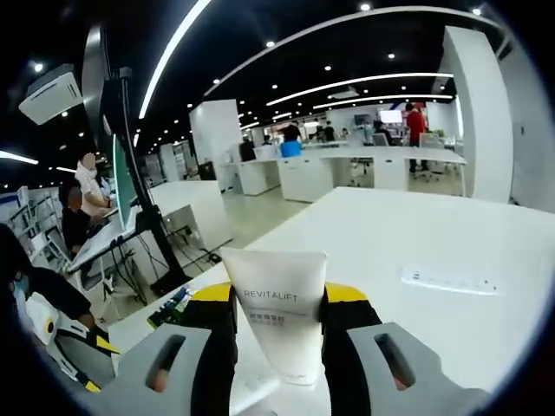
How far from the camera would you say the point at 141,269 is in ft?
4.440

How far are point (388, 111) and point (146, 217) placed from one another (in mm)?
5001

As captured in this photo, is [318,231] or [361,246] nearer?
[361,246]

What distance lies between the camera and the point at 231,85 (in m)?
3.631

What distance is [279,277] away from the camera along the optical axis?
0.087m

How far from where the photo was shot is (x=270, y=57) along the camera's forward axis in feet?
8.744

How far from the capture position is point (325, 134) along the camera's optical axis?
15.734 ft

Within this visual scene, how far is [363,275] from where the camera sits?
350 mm

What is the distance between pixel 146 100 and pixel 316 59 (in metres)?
3.506

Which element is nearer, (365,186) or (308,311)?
(308,311)

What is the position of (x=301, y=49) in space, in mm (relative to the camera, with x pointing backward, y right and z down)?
(-2451, 408, -2836)

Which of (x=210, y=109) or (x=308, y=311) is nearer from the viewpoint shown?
(x=308, y=311)

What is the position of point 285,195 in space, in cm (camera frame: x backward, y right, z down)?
(-313.5, 11.4, -15.6)

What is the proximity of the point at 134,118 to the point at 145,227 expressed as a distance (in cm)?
483.7

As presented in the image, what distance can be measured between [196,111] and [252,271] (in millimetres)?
5194

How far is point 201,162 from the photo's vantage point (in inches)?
184.02

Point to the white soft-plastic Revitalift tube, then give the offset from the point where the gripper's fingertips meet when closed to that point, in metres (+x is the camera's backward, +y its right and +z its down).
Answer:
(276, 321), offset (0.035, -0.013, 0.013)

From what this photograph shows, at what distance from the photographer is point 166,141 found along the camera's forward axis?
4749 millimetres
